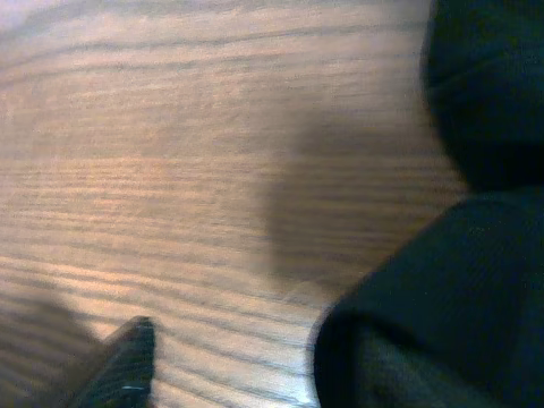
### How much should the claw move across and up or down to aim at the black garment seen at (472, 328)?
52mm right / 9mm up

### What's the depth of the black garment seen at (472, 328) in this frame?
85mm

